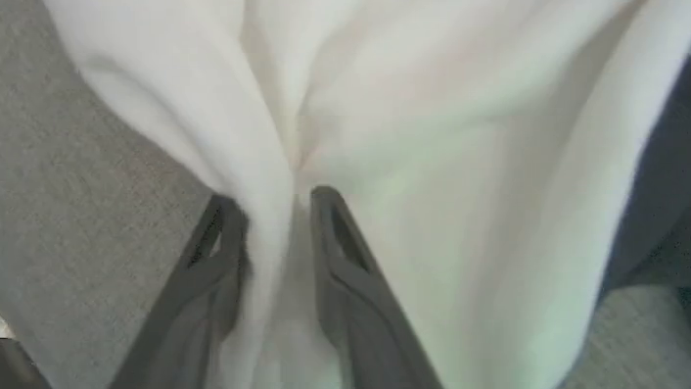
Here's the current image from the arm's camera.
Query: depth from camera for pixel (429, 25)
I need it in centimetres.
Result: 12.0
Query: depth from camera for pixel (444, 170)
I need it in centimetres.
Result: 12.4
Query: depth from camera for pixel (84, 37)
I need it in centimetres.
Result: 10.5
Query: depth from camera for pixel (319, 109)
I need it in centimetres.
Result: 12.1
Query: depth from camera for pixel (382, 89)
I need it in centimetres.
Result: 12.1
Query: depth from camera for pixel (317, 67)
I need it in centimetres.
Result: 12.3
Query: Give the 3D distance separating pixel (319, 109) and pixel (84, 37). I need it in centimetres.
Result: 6.0
